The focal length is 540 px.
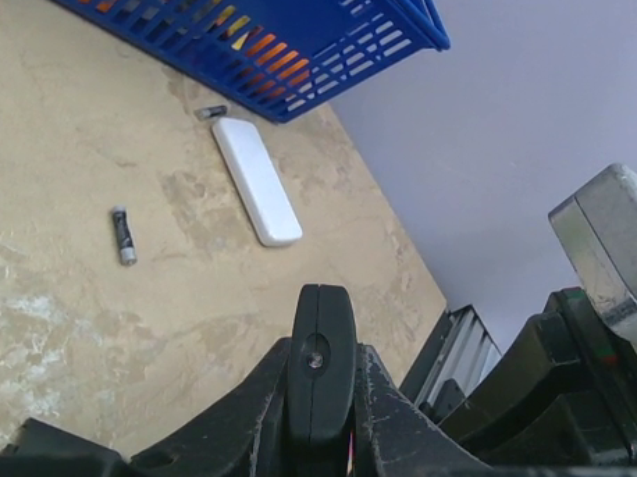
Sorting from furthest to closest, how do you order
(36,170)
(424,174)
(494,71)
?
(424,174) → (494,71) → (36,170)

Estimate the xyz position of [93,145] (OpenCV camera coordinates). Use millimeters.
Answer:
(-165, -68, 413)

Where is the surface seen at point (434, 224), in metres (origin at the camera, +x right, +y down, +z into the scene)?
(0.173, -0.020, 0.798)

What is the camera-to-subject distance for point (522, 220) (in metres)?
0.741

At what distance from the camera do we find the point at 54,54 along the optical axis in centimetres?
42.5

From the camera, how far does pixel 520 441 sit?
0.568 ft

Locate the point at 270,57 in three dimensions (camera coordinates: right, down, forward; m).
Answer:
(-0.046, -0.175, 0.537)

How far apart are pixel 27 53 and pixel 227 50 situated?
171mm

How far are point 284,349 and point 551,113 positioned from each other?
2.161 ft

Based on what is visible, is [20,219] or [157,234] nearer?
[20,219]

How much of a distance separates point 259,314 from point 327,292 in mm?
357

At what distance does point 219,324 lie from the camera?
424mm

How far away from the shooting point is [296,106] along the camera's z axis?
2.048ft

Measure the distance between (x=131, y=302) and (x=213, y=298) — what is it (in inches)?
2.89

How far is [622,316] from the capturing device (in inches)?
4.72

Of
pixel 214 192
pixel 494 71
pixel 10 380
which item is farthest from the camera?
pixel 494 71

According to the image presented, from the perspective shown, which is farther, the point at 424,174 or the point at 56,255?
the point at 424,174

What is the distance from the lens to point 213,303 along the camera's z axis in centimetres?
42.9

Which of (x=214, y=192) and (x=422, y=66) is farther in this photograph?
(x=422, y=66)

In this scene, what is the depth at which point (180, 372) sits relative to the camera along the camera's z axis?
0.376 meters

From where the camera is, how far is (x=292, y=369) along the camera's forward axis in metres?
0.105

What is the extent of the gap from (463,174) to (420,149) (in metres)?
0.071

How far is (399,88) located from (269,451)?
0.734 meters
